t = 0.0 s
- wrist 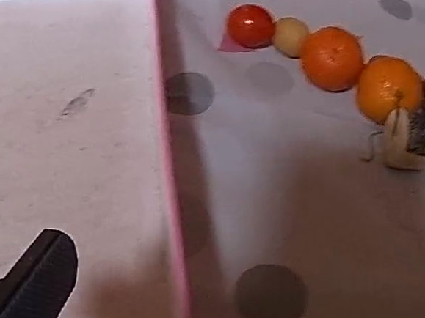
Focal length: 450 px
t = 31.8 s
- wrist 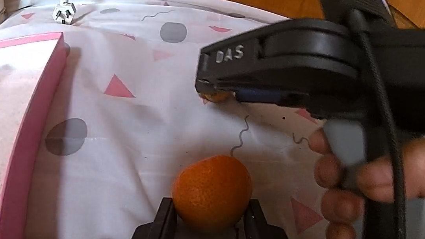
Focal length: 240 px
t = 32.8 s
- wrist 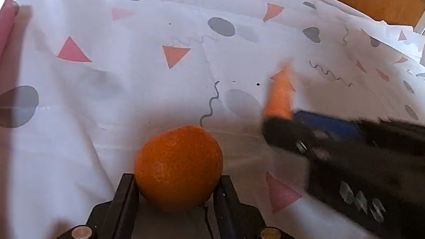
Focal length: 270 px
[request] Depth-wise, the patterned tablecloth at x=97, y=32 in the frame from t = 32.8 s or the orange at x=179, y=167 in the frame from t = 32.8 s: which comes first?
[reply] orange
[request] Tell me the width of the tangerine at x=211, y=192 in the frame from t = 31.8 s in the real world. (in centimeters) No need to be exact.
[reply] 4
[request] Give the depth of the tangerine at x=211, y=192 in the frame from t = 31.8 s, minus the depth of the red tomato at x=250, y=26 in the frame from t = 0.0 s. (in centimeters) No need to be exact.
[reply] -18
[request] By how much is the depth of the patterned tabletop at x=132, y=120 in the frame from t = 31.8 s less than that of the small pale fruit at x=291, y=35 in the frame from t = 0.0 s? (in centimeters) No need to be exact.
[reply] 12
